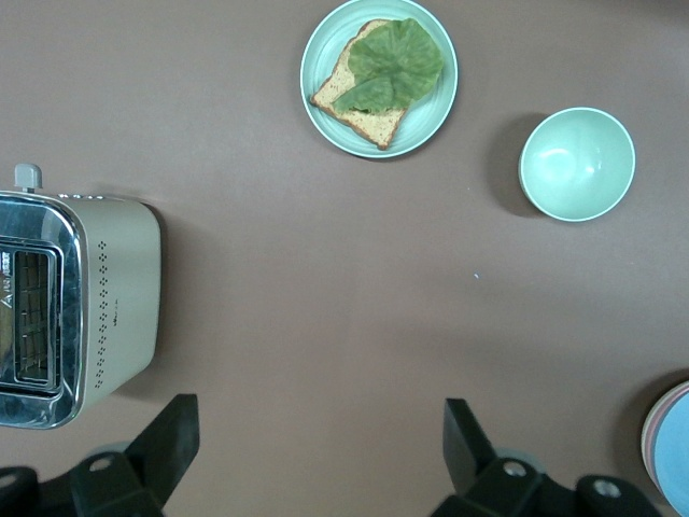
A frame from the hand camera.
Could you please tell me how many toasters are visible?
One toaster.

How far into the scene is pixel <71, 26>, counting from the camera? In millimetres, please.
561

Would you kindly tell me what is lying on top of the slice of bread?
A green leaf is lying on top of the slice of bread.

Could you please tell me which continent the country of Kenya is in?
Kenya is in Africa.

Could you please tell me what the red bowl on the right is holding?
The bowl on the right is actually mint green rather than red, and it is empty.

